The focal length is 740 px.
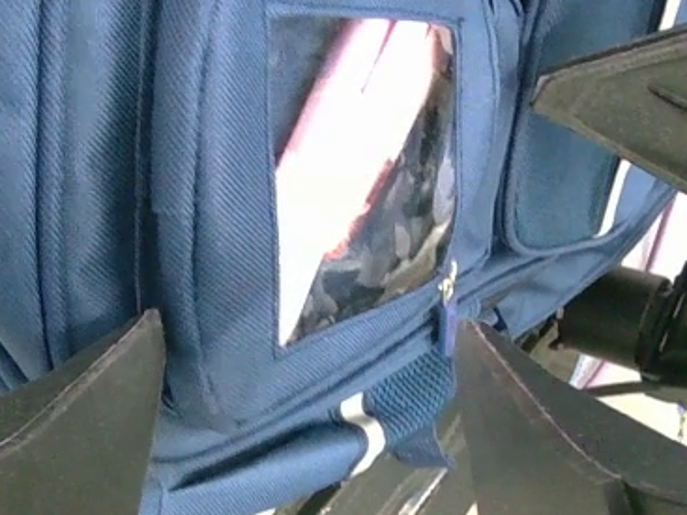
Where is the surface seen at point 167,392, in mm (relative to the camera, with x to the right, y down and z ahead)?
(-40, 31, 169)

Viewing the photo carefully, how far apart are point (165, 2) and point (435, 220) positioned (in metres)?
0.11

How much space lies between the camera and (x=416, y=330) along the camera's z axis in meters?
0.26

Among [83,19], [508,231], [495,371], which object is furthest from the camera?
[508,231]

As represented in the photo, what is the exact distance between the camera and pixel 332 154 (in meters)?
0.18

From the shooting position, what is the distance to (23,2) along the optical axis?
0.422 ft

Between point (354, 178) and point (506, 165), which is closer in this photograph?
point (354, 178)

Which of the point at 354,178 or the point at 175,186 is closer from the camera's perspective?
the point at 175,186

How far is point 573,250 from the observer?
362mm

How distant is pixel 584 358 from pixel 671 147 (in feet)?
1.09

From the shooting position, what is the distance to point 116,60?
0.464ft

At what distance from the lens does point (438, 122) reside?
214 millimetres

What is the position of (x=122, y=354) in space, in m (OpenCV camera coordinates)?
(-0.037, 0.016, 0.123)

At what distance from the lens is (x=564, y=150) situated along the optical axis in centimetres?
31.5

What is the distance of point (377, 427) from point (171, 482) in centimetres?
9.5

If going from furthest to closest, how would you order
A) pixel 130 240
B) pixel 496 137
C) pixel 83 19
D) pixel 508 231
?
1. pixel 508 231
2. pixel 496 137
3. pixel 130 240
4. pixel 83 19

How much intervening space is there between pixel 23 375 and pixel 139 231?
0.04m

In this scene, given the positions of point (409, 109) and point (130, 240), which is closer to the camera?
point (130, 240)

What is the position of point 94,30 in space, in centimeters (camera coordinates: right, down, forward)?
(-4.7, -4.3, 13.7)

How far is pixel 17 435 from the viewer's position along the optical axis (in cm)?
8.7

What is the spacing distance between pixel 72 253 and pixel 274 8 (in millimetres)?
66

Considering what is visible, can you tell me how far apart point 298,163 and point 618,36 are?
0.700 ft

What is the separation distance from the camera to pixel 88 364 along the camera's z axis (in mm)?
116
